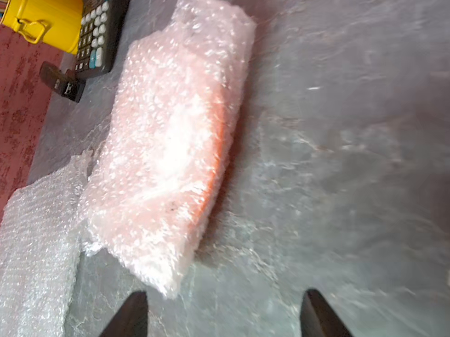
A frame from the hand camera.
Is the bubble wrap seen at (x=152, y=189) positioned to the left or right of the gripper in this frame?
left
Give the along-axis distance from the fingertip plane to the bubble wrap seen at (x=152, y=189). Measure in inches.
approx. 3.9 in
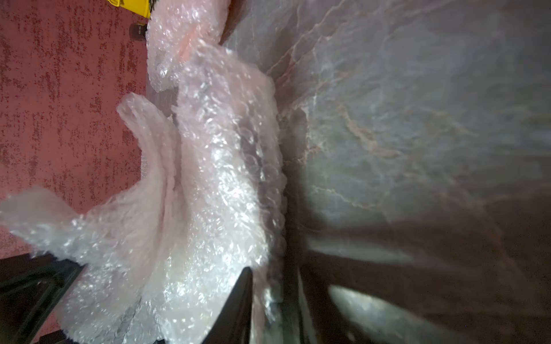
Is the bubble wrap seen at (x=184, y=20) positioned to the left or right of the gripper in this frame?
left
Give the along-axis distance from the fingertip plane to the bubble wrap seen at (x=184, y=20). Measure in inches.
approx. 4.2 in
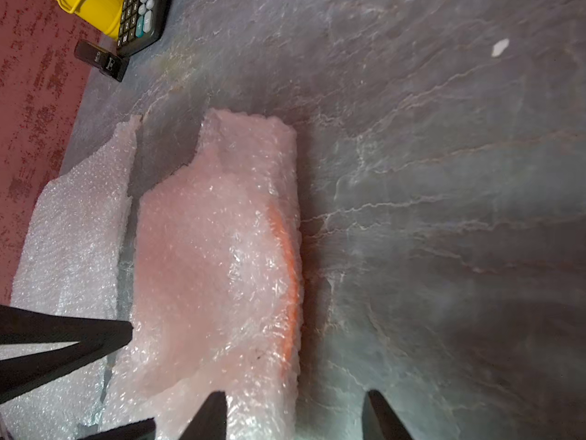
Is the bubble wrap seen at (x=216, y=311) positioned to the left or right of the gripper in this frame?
left
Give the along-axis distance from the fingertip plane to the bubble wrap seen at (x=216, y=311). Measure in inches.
approx. 3.0 in
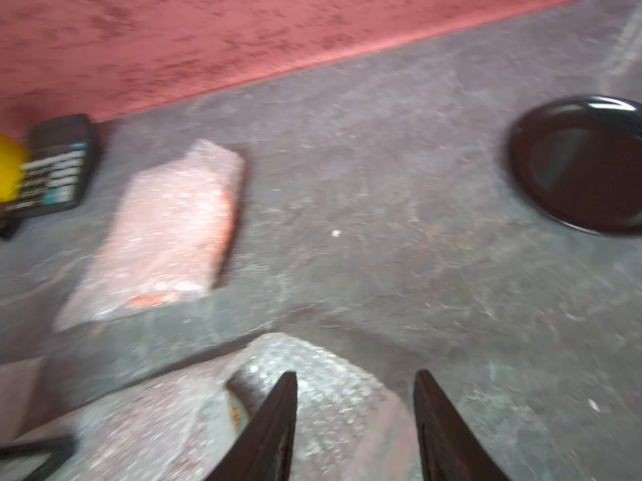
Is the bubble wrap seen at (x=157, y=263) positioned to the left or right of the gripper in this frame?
left
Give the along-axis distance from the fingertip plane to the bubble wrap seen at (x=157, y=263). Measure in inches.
approx. 6.3 in
